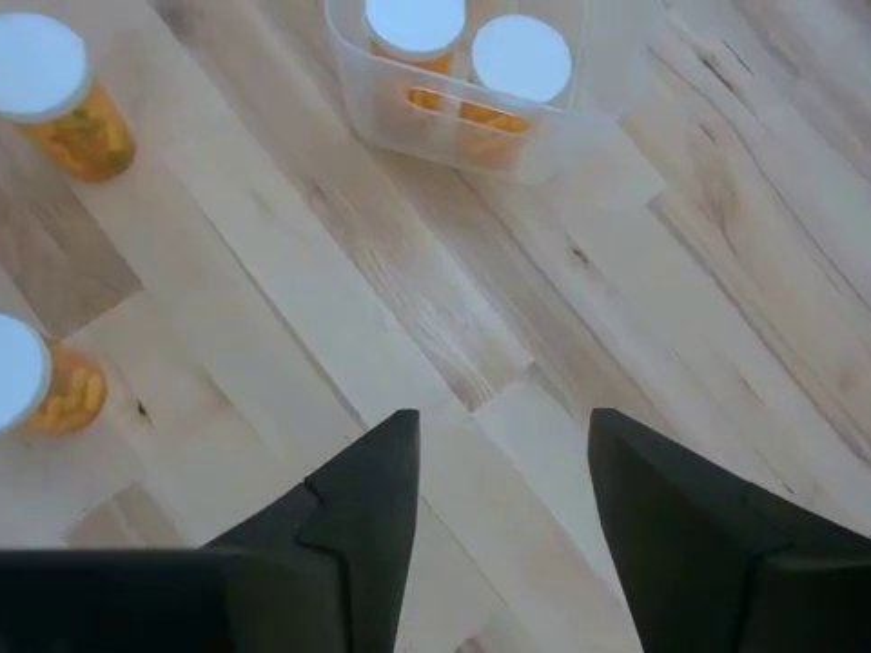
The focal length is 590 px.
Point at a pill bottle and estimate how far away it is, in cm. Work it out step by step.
Location: (26, 75)
Endpoints: (23, 133), (86, 52)
Size in pixels = √((86 − 23)² + (133 − 52)²) = 103 px
Actual size ≈ 4.1 cm
Distance from the camera = focal length × actual size ÷ size in pixels = 590 × 4.1 ÷ 103 = 23.5 cm
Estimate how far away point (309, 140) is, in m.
0.314
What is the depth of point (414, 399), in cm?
29.4
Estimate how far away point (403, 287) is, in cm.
30.5
